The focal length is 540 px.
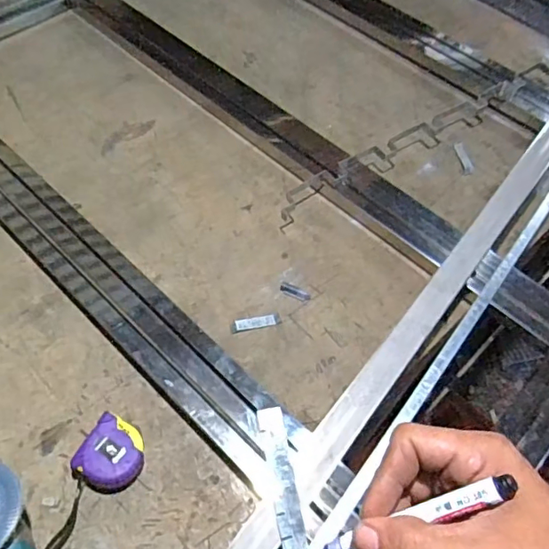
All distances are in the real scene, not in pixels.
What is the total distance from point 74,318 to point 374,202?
18.30 inches

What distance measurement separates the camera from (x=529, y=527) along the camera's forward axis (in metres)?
0.25

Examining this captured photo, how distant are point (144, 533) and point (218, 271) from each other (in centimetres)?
34.9

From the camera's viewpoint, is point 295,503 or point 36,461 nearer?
point 295,503

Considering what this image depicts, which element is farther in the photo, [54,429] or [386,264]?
[386,264]

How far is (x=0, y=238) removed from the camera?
0.78m

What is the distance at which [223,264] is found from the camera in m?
0.78

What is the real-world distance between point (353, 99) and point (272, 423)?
0.78m

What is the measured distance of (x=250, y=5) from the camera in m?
1.13

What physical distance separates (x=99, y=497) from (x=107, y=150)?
1.770 ft

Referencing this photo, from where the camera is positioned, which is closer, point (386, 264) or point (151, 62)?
point (386, 264)

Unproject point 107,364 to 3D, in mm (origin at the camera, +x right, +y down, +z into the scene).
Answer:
(-215, 116, 693)

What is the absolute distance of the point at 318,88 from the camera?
98.6 centimetres

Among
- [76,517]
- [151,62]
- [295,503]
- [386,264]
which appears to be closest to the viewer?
[295,503]

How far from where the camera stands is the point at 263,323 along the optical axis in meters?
0.73

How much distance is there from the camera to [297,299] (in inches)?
29.80

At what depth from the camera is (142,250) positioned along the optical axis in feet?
2.58

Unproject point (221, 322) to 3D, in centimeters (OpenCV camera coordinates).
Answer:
(-7.2, 6.5, 73.1)

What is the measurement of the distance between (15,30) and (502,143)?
3.035 feet

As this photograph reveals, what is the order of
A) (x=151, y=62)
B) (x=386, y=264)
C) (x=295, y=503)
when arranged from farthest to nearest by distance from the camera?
(x=151, y=62)
(x=386, y=264)
(x=295, y=503)

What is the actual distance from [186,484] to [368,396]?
23.4 cm

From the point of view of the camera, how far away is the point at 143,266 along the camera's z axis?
30.40 inches

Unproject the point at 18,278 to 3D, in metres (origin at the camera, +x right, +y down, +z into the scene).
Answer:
(-0.359, 0.006, 0.753)
